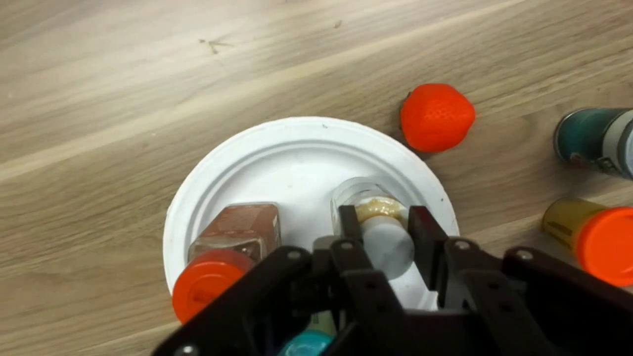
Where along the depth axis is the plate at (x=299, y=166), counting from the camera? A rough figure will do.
27 centimetres
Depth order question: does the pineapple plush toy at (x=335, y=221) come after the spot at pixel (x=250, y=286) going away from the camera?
no pineapple plush toy visible
